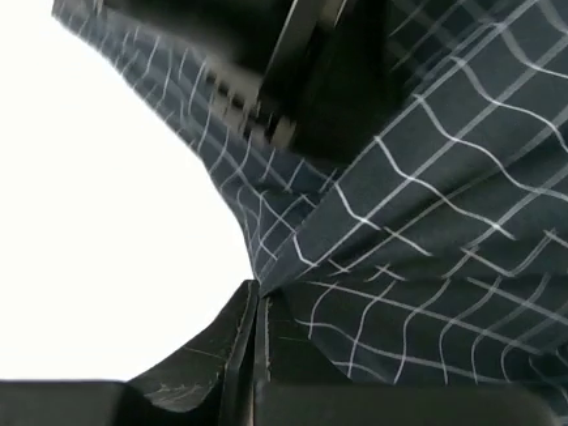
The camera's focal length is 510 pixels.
- Between the spot at (260, 86) and the spot at (238, 241), which is at greater depth?
- The spot at (238, 241).
- I'd like the distance from the camera to the spot at (128, 278). [centimeters]
- It's 41.4 cm away.
- Say whether the spot at (52, 71) sits closer to the lens than the spot at (186, 187) does. Write 1 for yes and 0 for no.
- 0
- what depth is the spot at (98, 128) at
[centimeters]
- Roughly 44.1 cm.
- How far from the camera would you say the spot at (183, 335) is? [centimeters]
- The camera is 38.7 cm from the spot at (183, 335).
- Please estimate how far the spot at (183, 335) lies from the spot at (98, 128). [centimeters]
- About 19.1 cm apart.
- Compute the norm of the vector from the spot at (52, 71) to the spot at (260, 86). [centimeters]
- approx 36.0 cm
